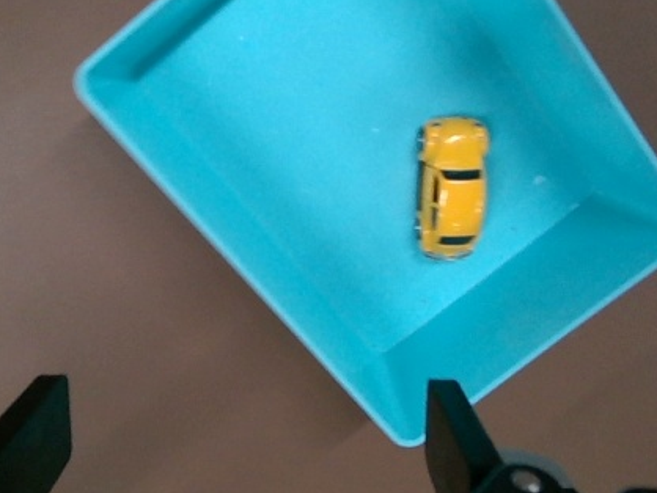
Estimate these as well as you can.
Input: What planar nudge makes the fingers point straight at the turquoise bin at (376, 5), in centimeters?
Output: Right by 7.3 cm, up by 14.7 cm
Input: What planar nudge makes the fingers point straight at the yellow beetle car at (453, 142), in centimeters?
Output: Right by 12.9 cm, up by 4.9 cm
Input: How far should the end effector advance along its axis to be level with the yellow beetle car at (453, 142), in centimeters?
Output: ~28.4 cm
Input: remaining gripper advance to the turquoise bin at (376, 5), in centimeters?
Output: ~29.4 cm
